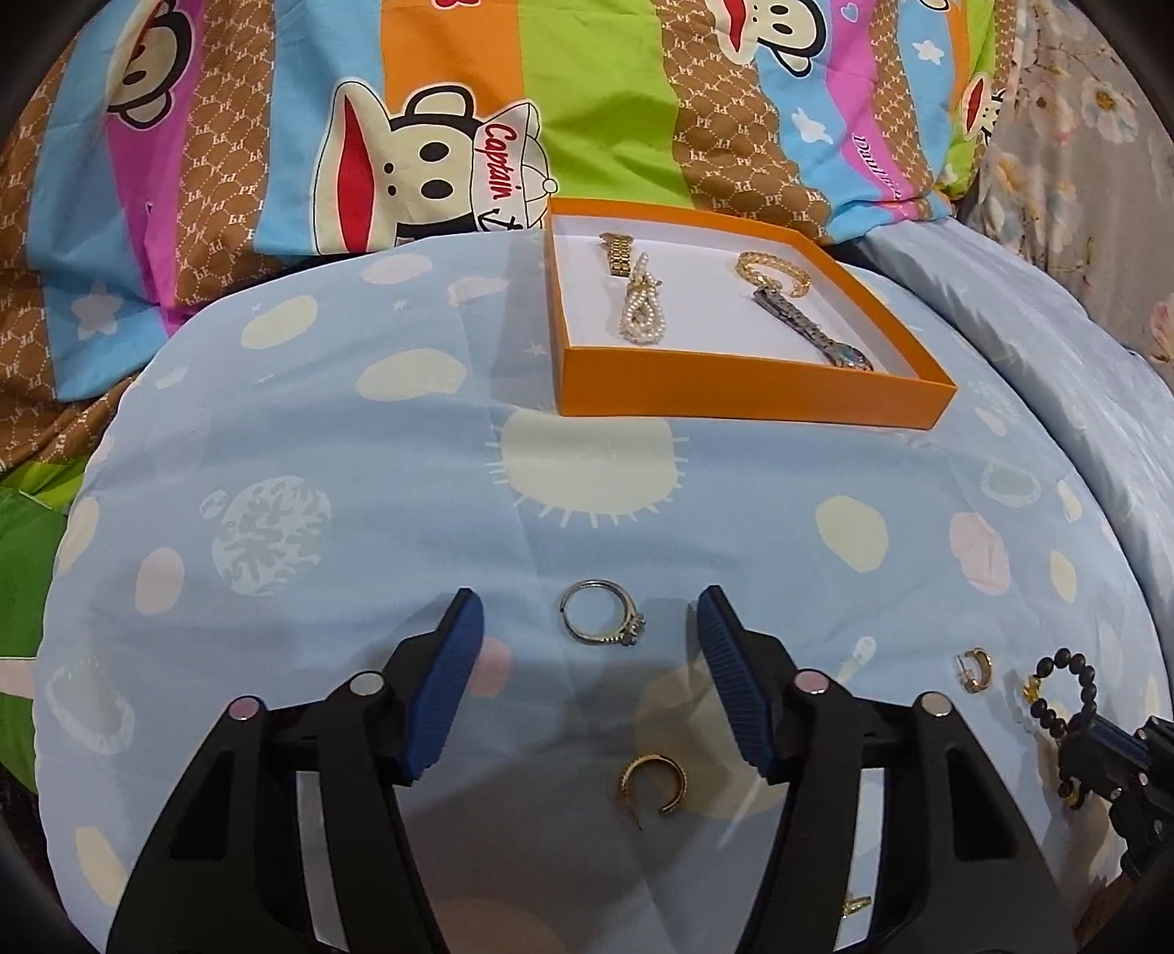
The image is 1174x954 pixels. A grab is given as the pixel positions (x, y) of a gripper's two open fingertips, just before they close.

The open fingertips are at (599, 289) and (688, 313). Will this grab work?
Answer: Yes

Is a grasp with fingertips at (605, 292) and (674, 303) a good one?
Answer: Yes

